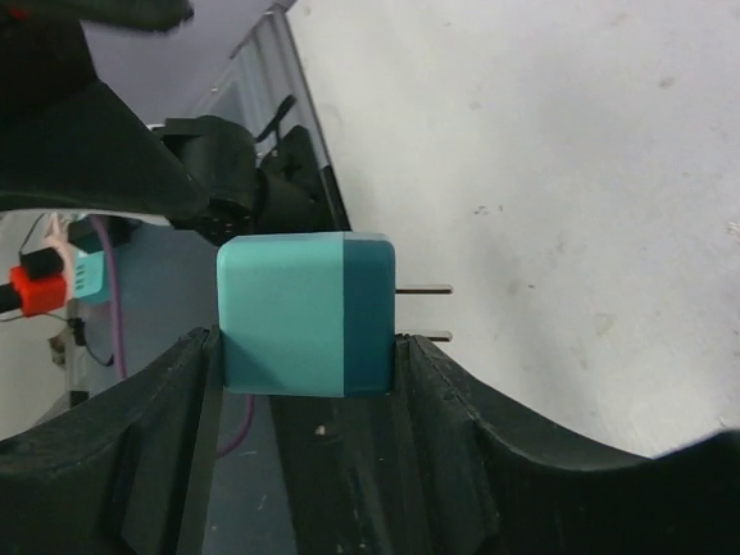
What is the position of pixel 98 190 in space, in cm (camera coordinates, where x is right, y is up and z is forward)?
(-10.4, 3.3, 20.4)

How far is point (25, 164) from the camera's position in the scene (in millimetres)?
200

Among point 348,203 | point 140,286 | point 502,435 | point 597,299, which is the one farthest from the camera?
point 140,286

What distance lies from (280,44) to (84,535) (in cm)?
62.7

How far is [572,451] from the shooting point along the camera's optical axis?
71mm

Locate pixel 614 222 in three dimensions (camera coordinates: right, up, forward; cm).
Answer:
(14.0, 3.2, 33.4)

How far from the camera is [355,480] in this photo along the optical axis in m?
0.413

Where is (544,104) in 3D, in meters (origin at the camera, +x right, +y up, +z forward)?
(0.115, 0.116, 0.382)

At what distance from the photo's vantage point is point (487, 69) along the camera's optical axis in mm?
419

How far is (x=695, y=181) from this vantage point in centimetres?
31.1

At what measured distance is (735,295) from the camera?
0.947 feet

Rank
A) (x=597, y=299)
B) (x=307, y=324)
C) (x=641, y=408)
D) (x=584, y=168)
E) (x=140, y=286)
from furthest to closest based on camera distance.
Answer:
(x=140, y=286) → (x=584, y=168) → (x=597, y=299) → (x=641, y=408) → (x=307, y=324)

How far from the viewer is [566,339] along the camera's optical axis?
0.338m

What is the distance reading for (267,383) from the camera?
13.8 centimetres

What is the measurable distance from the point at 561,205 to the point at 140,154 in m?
0.255

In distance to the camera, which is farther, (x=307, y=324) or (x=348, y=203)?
(x=348, y=203)

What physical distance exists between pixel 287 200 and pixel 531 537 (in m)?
0.431

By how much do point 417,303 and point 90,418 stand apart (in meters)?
0.341

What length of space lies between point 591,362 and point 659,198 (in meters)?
0.098

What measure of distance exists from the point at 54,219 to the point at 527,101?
2.393ft

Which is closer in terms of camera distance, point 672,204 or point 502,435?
point 502,435

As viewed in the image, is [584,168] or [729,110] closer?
[729,110]

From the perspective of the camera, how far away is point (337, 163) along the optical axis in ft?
1.667
